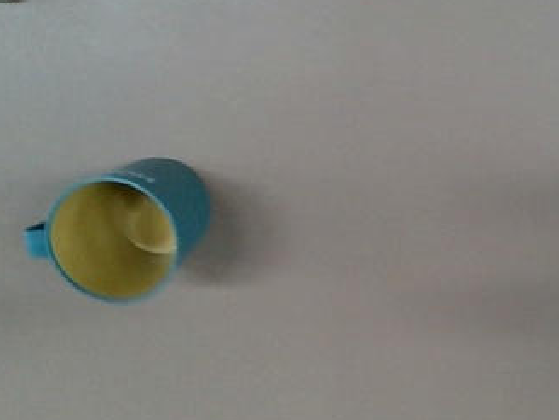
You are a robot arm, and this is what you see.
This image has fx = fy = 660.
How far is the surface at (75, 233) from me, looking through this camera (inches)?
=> It's about 18.2in away.
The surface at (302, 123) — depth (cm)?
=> Depth: 49.1cm.
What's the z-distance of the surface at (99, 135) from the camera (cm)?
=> That's 51.5cm.
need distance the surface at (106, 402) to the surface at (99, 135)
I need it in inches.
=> Around 8.6in.
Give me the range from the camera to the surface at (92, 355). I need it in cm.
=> That's 55.8cm.
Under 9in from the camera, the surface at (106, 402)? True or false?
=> false
